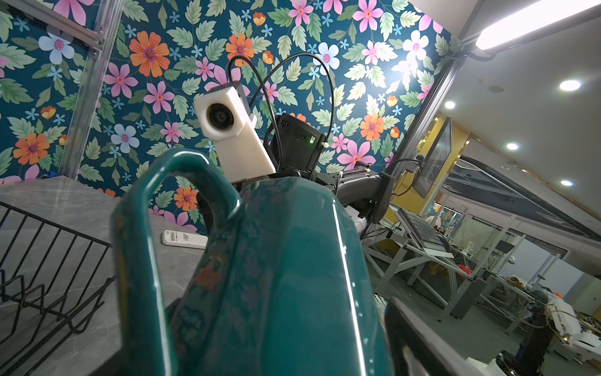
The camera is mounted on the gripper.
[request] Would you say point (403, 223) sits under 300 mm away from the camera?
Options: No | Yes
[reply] No
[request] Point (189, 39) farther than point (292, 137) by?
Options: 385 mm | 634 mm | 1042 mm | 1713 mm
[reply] 385 mm
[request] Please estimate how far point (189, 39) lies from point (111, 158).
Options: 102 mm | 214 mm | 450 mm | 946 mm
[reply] 450 mm
